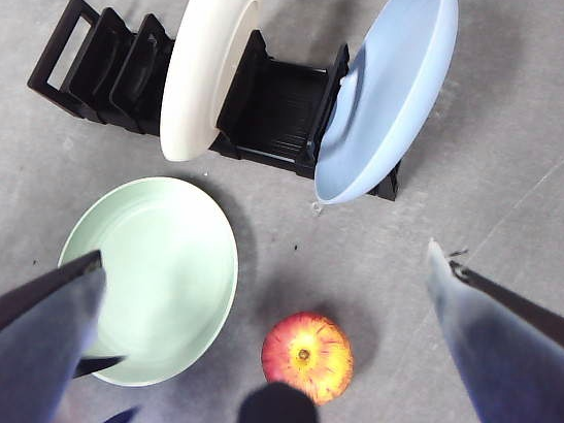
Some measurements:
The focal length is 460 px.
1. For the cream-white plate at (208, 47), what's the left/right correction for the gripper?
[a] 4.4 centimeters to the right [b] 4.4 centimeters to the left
[b]
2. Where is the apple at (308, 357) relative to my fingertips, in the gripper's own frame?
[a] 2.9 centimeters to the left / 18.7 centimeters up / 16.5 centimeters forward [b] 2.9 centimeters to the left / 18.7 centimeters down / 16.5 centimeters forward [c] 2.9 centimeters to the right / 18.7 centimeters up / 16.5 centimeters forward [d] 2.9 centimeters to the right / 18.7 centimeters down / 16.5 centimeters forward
[d]
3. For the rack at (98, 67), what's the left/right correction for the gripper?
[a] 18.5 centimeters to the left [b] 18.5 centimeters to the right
[a]
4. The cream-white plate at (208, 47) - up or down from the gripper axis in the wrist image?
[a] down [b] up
[b]
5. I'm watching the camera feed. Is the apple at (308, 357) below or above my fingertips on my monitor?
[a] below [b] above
[a]
